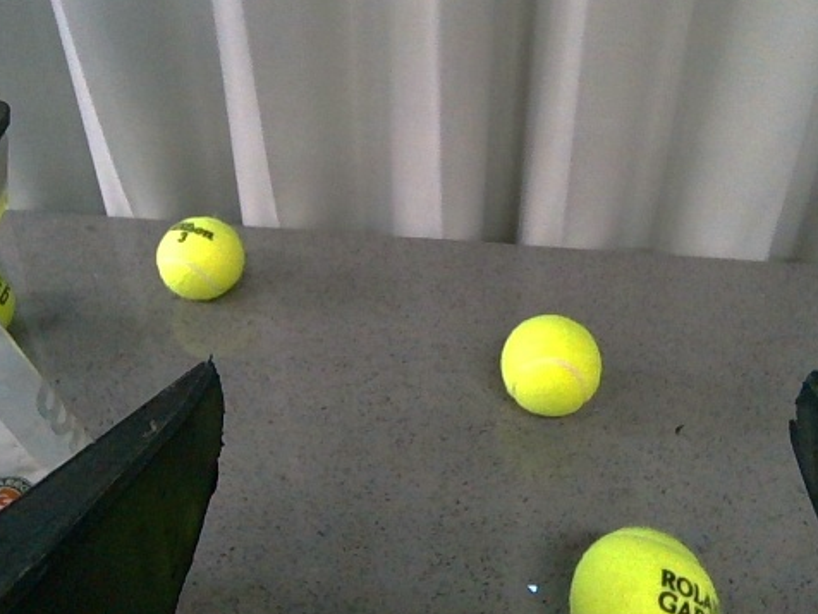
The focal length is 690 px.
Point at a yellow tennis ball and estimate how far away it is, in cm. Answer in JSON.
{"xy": [640, 583], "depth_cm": 29.7}
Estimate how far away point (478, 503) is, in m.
0.408
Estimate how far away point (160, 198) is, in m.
0.697
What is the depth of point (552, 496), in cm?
41.4
